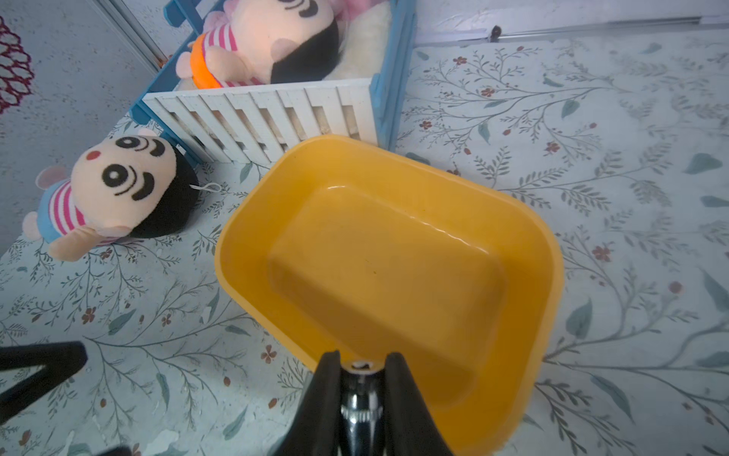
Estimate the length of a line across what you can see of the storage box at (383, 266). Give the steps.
Physical size ~ 24.4 cm
Edges: (253, 190), (541, 359)
Apparent size = sqrt((541 - 253)**2 + (359 - 190)**2) = 334 px
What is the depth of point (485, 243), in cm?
22.8
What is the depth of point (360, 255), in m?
0.257
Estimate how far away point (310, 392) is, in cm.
7.3
